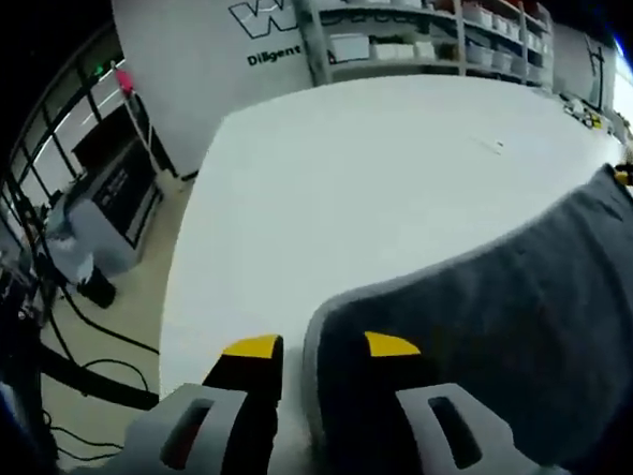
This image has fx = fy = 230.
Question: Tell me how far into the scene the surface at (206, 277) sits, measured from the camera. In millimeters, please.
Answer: Around 195 mm

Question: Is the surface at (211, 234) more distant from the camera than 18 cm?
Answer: Yes

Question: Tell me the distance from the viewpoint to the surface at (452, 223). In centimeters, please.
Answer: Around 18.0 cm

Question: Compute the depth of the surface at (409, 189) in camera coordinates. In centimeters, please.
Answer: Around 22.1 cm

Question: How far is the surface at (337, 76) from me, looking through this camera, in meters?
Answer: Around 2.111 m

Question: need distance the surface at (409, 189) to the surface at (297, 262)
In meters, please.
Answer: Around 0.137 m

